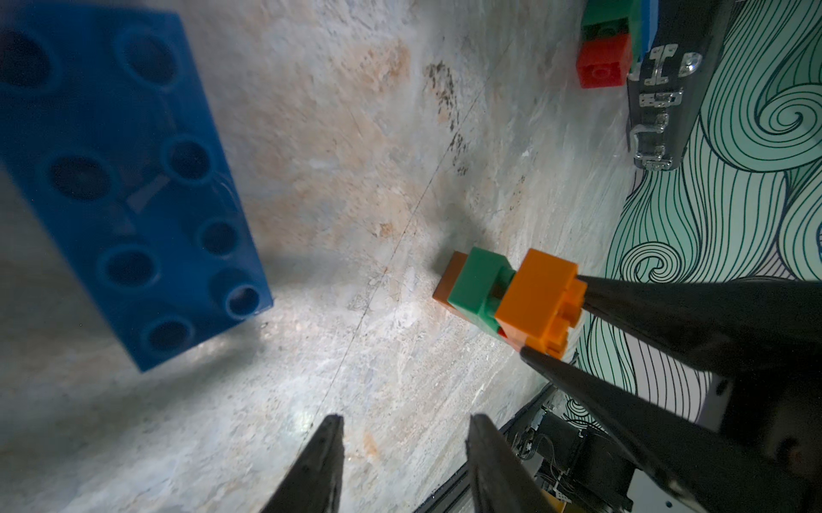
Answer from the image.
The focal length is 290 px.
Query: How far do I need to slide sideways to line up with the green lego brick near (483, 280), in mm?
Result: right: 39 mm
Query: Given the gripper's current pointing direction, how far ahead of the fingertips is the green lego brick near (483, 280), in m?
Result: 0.063 m
